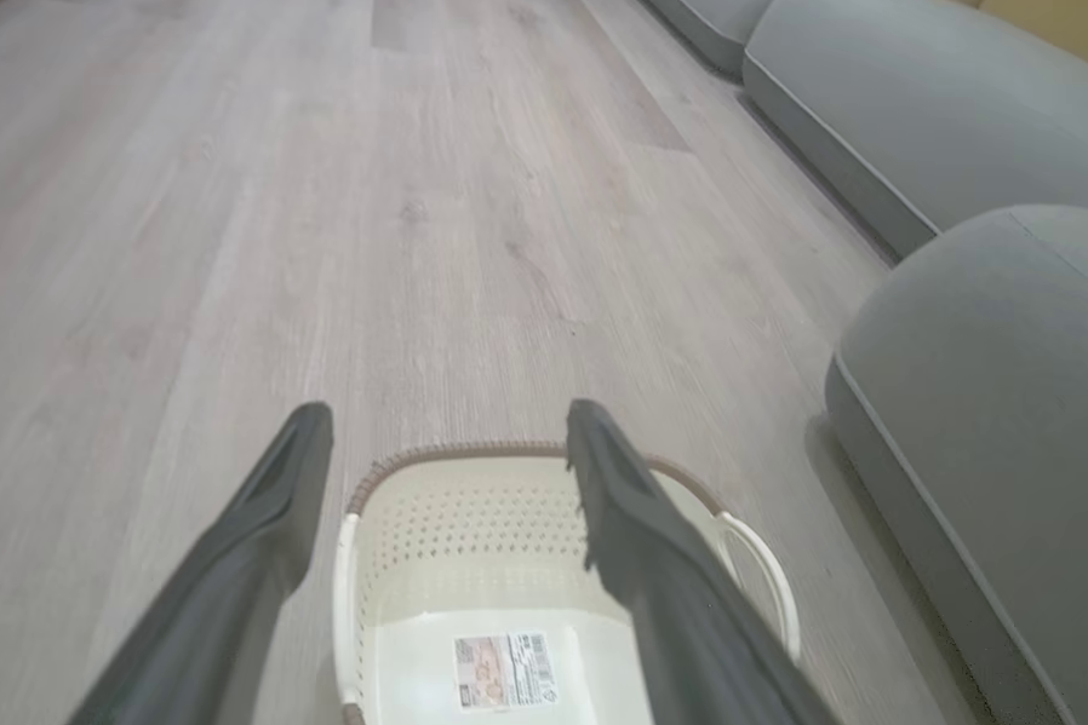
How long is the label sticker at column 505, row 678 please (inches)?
3.2 in
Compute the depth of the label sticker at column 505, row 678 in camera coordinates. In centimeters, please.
48.4 cm
